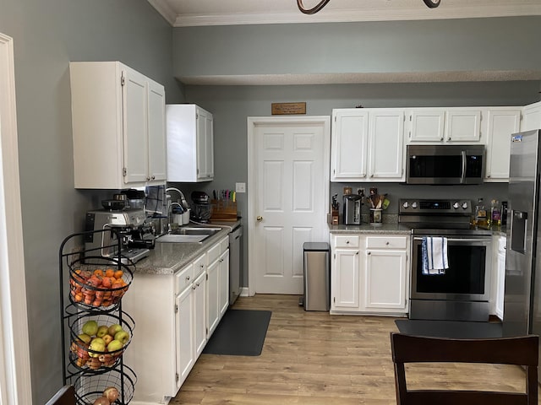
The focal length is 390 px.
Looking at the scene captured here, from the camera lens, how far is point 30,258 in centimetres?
197

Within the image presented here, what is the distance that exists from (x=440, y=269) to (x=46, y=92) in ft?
11.7

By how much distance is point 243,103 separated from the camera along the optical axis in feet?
15.0

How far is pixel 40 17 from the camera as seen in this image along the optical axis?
2039 mm

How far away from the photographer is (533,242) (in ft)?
9.39

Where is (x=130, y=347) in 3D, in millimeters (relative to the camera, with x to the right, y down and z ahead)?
(-866, 898, 2424)

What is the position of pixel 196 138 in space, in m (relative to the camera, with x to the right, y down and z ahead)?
(-0.73, -0.63, 3.85)

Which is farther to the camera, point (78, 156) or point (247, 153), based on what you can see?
point (247, 153)

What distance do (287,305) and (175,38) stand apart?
3.13 m

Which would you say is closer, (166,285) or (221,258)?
(166,285)

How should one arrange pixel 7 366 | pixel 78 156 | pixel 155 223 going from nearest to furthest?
pixel 7 366 → pixel 78 156 → pixel 155 223

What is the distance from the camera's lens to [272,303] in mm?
4465

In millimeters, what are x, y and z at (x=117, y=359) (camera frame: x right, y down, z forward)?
(-818, 841, 2100)

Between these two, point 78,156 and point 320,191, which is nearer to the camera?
point 78,156

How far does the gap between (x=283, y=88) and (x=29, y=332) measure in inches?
138

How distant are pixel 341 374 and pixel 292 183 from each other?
234cm

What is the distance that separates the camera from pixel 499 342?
121 centimetres

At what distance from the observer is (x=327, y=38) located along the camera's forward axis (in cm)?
396

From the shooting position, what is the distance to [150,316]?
94.7 inches

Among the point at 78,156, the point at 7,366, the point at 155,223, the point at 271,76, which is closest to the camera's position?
the point at 7,366

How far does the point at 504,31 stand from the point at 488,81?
0.58m

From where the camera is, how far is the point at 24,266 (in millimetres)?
1904

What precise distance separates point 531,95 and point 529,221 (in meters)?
2.10
